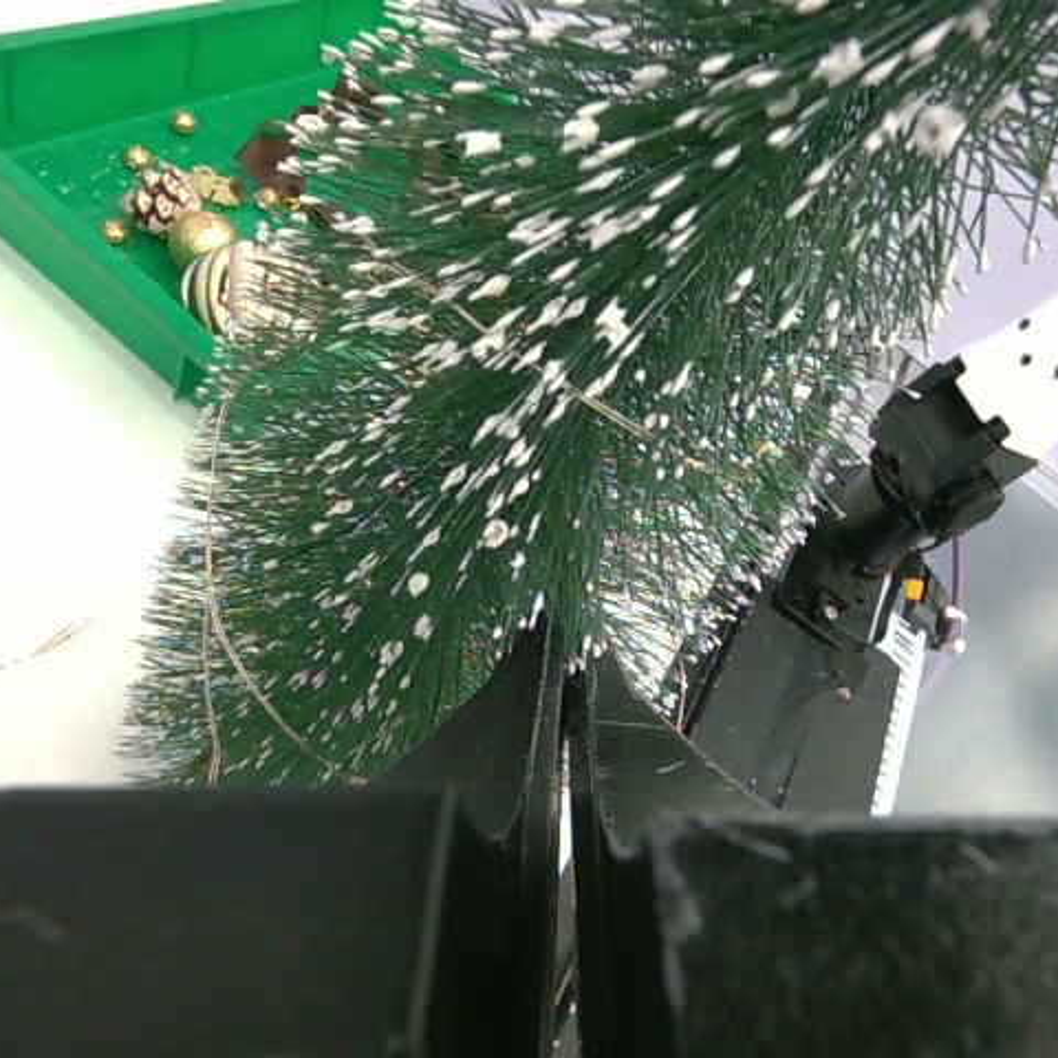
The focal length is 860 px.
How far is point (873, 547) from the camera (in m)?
0.571
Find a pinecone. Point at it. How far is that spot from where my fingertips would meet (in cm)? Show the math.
Where the fingertips would meet: pixel (563, 641), depth ≈ 14.9 cm
Pinecone: pixel (166, 192), depth ≈ 46.4 cm
Forward = object depth − fingertip depth = 46.4 − 14.9 = 31.5 cm
Right of the fingertips ≈ -21.3 cm
Down from the fingertips ≈ -20.2 cm
Total distance = √(forward² + right² + down²) = √(31.5² + (-21.3)² + (-20.2)²) = 43.1 cm
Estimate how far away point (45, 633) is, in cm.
34.7
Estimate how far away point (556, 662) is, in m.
0.119
